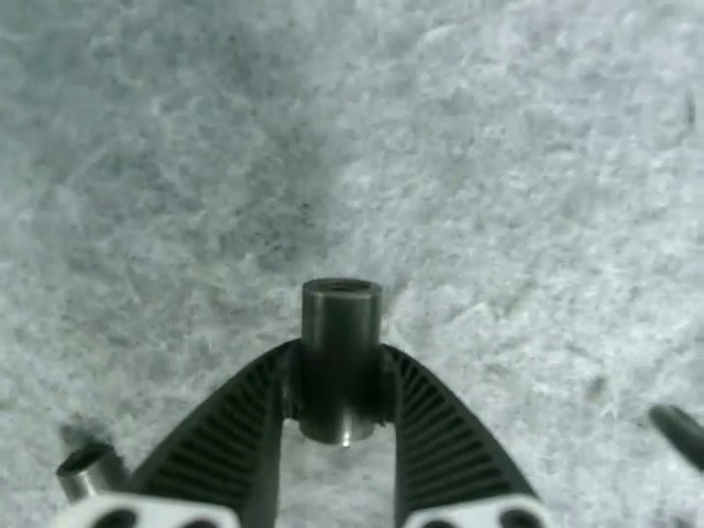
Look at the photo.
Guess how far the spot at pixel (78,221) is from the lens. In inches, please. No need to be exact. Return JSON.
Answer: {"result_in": 6}
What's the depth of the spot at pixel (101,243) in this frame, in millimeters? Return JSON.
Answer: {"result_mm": 155}
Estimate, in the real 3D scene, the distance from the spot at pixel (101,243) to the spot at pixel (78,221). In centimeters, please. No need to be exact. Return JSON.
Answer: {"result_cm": 1}
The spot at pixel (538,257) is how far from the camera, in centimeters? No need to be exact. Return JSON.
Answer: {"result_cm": 15}
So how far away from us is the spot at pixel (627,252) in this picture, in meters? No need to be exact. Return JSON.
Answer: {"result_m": 0.15}
